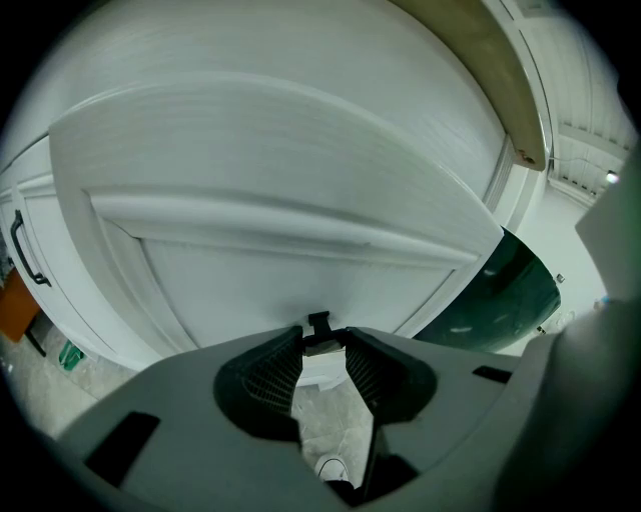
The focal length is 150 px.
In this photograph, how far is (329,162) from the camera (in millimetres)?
49

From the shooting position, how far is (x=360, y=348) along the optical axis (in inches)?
3.17

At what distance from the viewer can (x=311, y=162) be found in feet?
0.158

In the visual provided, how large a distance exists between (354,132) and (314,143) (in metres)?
0.015

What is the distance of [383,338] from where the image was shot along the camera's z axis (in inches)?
2.91

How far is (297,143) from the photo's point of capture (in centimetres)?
4.4

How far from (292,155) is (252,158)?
0.045 ft

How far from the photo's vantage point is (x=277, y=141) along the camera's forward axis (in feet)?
0.137

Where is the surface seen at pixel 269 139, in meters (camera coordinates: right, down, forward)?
(-0.017, -0.038, 0.041)

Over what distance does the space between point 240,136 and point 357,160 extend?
42 mm

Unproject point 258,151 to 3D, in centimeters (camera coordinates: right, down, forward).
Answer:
(-2.1, -3.5, 4.2)

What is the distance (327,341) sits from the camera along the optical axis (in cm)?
8.9

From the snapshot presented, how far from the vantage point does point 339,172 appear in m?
0.052

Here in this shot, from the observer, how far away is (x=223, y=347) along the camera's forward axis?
2.17 inches

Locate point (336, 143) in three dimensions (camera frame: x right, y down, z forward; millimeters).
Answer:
(5, -39, 46)
